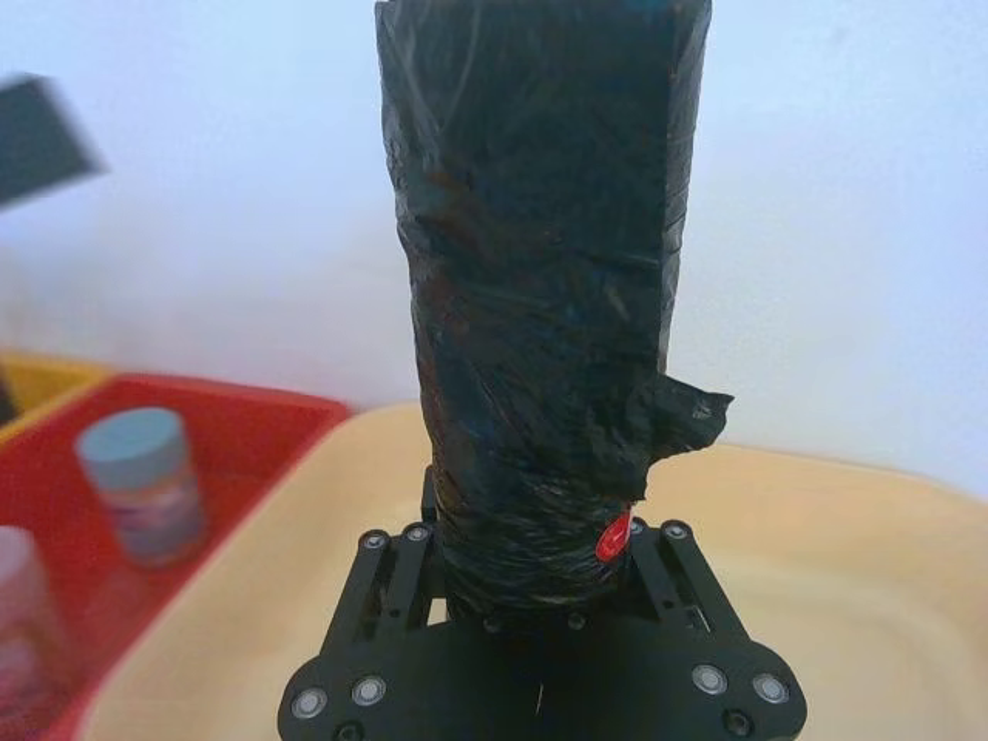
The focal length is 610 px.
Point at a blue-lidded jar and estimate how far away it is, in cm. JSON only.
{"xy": [135, 456], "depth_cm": 31.0}
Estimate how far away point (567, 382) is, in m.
0.092
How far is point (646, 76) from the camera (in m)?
0.068
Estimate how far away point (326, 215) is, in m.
0.338
